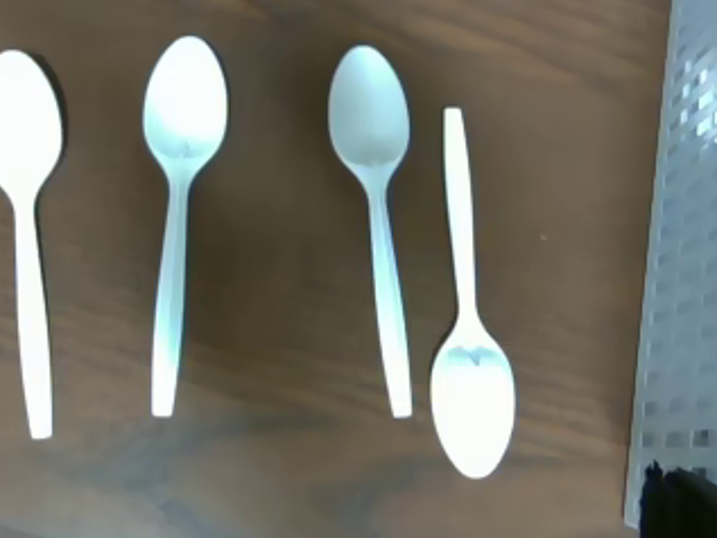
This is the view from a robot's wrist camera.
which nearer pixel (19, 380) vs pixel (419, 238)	Pixel (19, 380)
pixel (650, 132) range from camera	0.374 metres
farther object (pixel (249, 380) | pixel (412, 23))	Pixel (412, 23)
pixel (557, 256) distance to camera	0.350 metres
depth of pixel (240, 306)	0.318 metres
